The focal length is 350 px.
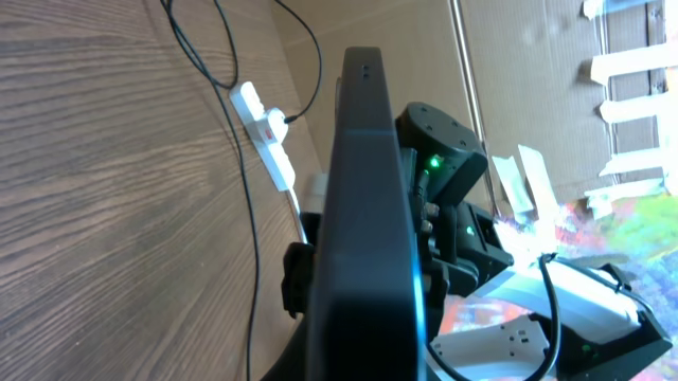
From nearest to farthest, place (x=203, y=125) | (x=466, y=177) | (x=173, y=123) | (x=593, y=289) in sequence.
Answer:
(x=466, y=177) → (x=593, y=289) → (x=173, y=123) → (x=203, y=125)

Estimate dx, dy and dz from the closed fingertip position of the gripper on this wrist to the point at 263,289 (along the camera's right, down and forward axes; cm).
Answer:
(-11.4, 11.4, 42.1)

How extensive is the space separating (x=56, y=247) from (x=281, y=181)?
413 mm

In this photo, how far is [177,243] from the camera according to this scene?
368mm

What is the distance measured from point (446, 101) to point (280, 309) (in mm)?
658

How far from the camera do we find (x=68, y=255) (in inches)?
10.07

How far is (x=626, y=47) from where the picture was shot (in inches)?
31.43

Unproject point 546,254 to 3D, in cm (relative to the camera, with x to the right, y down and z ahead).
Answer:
(19.5, 6.0, 32.3)

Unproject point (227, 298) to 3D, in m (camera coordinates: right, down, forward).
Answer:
(-0.140, 0.134, 0.426)

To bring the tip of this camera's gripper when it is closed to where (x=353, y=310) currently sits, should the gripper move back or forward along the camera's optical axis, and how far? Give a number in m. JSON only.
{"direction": "back", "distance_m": 0.046}

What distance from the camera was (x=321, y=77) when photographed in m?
0.913

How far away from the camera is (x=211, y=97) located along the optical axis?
50.3 cm

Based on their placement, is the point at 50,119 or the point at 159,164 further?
the point at 159,164

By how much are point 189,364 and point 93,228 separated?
6.52 inches

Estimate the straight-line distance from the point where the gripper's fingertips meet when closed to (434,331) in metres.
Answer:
0.157

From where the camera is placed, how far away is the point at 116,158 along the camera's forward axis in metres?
0.318

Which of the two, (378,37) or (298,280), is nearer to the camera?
(298,280)

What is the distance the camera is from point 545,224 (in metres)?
0.944

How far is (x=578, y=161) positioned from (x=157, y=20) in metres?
0.979

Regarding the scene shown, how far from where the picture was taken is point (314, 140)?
96.8 centimetres

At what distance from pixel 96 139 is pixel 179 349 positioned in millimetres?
213

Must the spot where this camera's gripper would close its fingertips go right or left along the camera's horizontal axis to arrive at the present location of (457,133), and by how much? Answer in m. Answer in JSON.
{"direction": "right", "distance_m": 0.084}

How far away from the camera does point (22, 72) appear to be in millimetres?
256

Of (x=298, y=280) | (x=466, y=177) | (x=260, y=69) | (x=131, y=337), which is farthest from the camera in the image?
(x=260, y=69)

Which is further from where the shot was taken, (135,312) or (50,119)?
(135,312)

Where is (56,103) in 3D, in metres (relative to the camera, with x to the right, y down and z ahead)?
(-0.228, -0.071, 0.274)

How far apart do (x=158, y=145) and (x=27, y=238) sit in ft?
0.544
